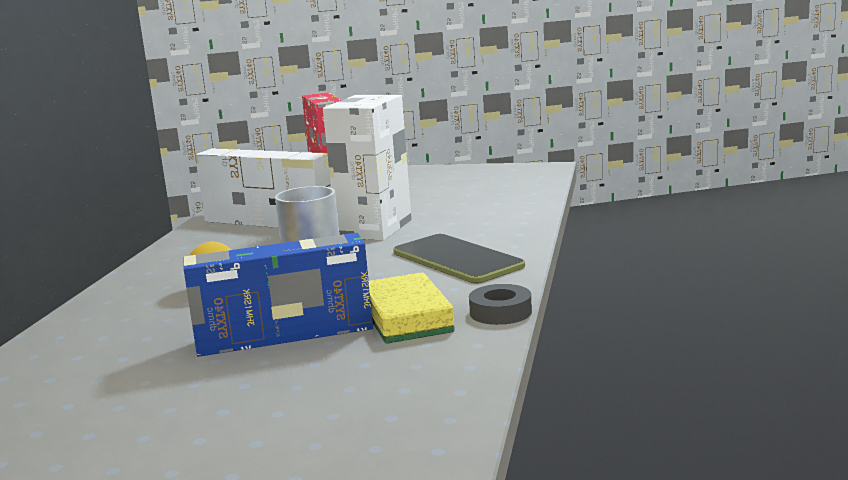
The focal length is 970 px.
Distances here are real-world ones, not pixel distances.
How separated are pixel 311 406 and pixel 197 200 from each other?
3409 millimetres

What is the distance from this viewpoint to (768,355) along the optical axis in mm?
2830

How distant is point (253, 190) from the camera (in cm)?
130.7

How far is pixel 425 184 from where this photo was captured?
1476 mm

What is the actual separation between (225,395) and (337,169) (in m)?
0.45

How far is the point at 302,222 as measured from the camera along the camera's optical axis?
111.5cm

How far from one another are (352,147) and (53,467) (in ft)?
1.89

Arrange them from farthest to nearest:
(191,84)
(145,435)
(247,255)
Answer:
(191,84), (247,255), (145,435)

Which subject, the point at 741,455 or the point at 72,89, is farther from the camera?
the point at 741,455

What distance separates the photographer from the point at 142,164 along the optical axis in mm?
1643

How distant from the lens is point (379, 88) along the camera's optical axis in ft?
13.48

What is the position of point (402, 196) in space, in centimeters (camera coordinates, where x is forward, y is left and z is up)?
(126.6, 2.8, 5.7)

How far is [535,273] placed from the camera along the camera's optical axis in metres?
1.07

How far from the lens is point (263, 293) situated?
0.91 m

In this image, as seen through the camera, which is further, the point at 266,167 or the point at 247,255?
the point at 266,167

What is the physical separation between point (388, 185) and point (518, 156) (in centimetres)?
314.9

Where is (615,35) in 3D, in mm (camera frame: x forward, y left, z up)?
(4258, -839, 895)

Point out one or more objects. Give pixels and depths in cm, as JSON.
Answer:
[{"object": "phone", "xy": [459, 258], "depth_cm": 110.9}]
